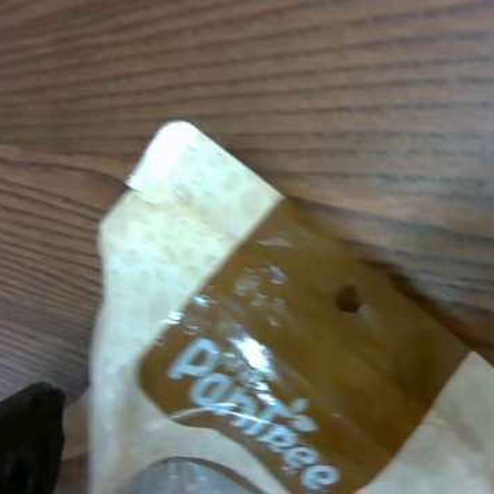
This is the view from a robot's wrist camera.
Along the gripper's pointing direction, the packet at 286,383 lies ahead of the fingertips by 2.0 centimeters.
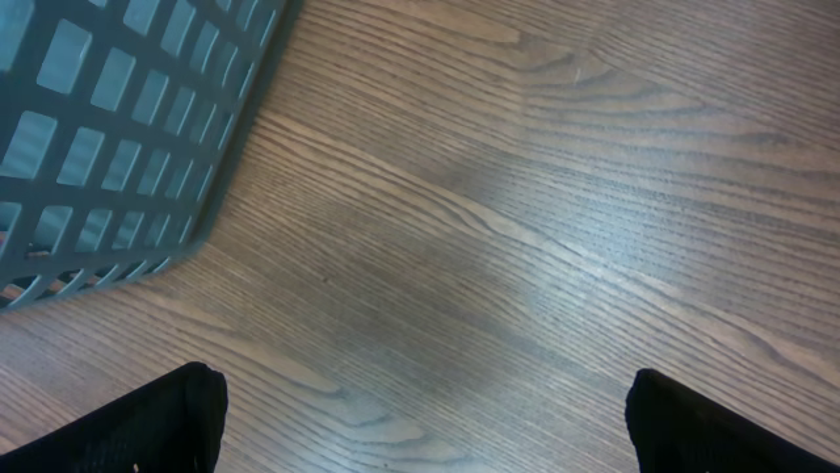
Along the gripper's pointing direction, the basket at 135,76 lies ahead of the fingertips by 13.3 centimeters.
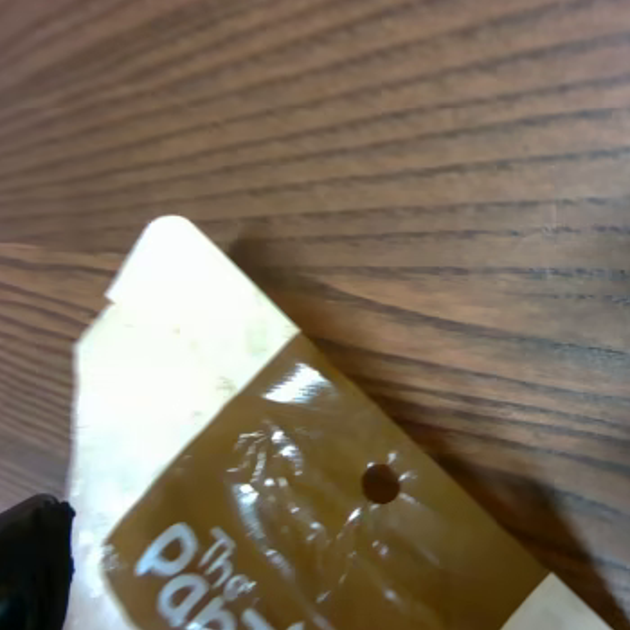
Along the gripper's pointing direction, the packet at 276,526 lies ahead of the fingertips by 1.3 centimeters.
